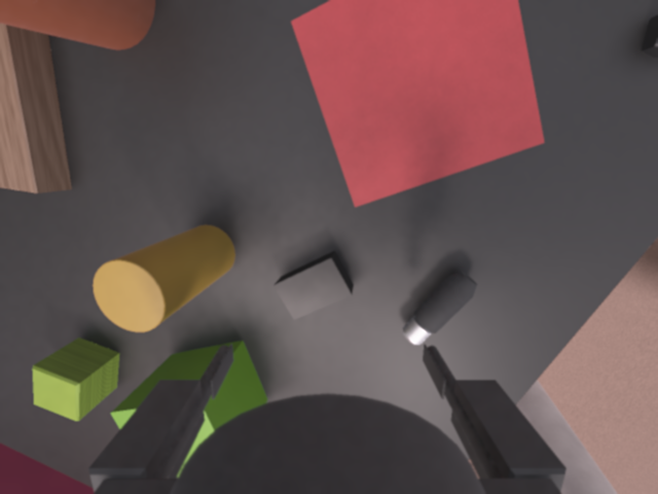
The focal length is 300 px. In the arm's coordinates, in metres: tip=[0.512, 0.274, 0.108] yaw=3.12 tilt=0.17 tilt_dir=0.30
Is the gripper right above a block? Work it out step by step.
Block: pixel (315, 285)
Where the gripper would land: (339, 309)
Offset right in the picture ≈ -0.012 m
Offset up in the picture ≈ 0.023 m
Picture right, in the arm's axes = (cos(yaw), sin(yaw)) = (cos(3.12), sin(3.12)) = (-1.000, 0.022)
Picture up, in the arm's axes = (-sin(yaw), cos(yaw)) = (-0.022, -1.000)
Move = offset right × picture right + offset up × picture up = -0.012 × (-1.000, 0.022) + 0.023 × (-0.022, -1.000) = (0.011, -0.023) m
Target = tip + move = (0.512, 0.274) + (0.011, -0.023) = (0.523, 0.251) m
Length of the move = √(0.011² + (-0.023)²) = 0.025 m
Lined up (within 0.02 m)? 0.025 ≥ 0.02, so no
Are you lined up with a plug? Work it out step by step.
Plug: pixel (440, 307)
Where the gripper would land: (339, 309)
Offset right in the picture ≈ 0.058 m
Offset up in the picture ≈ 0.015 m
Picture right, in the arm's axes = (cos(yaw), sin(yaw)) = (cos(3.12), sin(3.12)) = (-1.000, 0.022)
Picture up, in the arm's axes = (-sin(yaw), cos(yaw)) = (-0.022, -1.000)
Move = offset right × picture right + offset up × picture up = 0.058 × (-1.000, 0.022) + 0.015 × (-0.022, -1.000) = (-0.058, -0.014) m
Target = tip + move = (0.512, 0.274) + (-0.058, -0.014) = (0.454, 0.260) m
Length of the move = √((-0.058)² + (-0.014)²) = 0.060 m
Lined up (within 0.02 m)? 0.060 ≥ 0.02, so no
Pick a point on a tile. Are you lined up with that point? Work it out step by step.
Tile: pixel (418, 87)
Where the gripper would land: (339, 309)
Offset right in the picture ≈ 0.038 m
Offset up in the picture ≈ 0.127 m
Picture right, in the arm's axes = (cos(yaw), sin(yaw)) = (cos(3.12), sin(3.12)) = (-1.000, 0.022)
Picture up, in the arm's axes = (-sin(yaw), cos(yaw)) = (-0.022, -1.000)
Move = offset right × picture right + offset up × picture up = 0.038 × (-1.000, 0.022) + 0.127 × (-0.022, -1.000) = (-0.041, -0.126) m
Target = tip + move = (0.512, 0.274) + (-0.041, -0.126) = (0.471, 0.148) m
Length of the move = √((-0.041)² + (-0.126)²) = 0.133 m
Lined up (within 0.02 m)? 0.133 ≥ 0.02, so no
